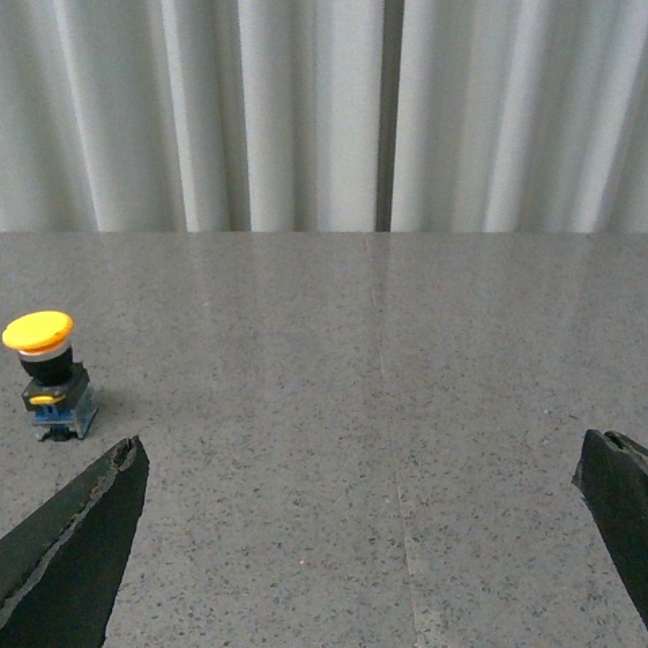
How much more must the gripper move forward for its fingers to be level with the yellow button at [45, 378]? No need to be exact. 7 inches
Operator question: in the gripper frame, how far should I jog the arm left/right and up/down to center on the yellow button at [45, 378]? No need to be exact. 7 inches to the left and 5 inches down
